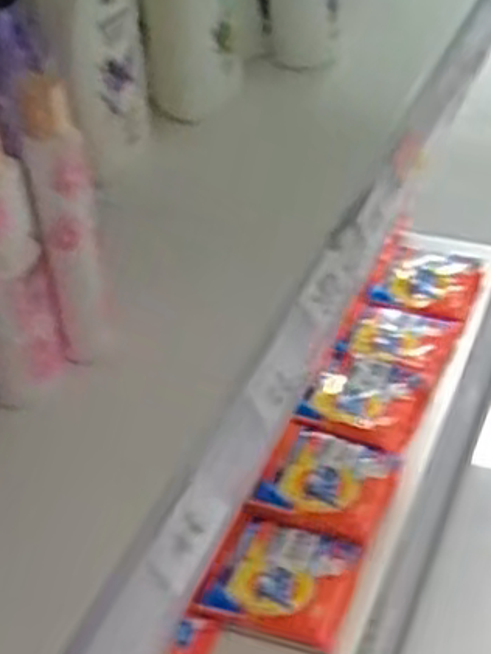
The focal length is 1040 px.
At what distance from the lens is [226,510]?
23.57 inches

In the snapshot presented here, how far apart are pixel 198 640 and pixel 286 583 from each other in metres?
0.130

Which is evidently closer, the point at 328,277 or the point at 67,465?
the point at 67,465

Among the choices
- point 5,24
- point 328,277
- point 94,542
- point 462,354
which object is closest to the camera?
point 94,542

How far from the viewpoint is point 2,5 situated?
70.1cm

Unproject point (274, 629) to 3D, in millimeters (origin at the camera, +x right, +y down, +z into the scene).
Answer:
(32, 342, 1144)

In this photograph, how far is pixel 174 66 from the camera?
41.33 inches

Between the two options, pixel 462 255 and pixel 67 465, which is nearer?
pixel 67 465

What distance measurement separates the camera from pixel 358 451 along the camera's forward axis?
4.511 feet

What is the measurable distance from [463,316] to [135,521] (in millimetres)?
1136

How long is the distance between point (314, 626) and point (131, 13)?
0.670m

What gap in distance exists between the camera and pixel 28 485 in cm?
64.0

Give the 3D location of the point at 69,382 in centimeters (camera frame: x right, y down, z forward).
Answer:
(-11.3, 3.6, 67.0)

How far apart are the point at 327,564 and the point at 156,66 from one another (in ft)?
1.947

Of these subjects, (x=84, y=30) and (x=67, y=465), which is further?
(x=84, y=30)

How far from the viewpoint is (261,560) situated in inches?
48.13

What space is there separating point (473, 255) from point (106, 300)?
1.274m

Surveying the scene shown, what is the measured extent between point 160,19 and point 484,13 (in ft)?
2.692

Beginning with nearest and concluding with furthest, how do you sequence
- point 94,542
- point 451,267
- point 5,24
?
point 94,542
point 5,24
point 451,267

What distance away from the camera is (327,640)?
1.139 m

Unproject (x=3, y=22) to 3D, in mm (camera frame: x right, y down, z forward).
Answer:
(-158, -199, 718)

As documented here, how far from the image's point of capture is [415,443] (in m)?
1.490

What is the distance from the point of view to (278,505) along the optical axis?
4.212ft
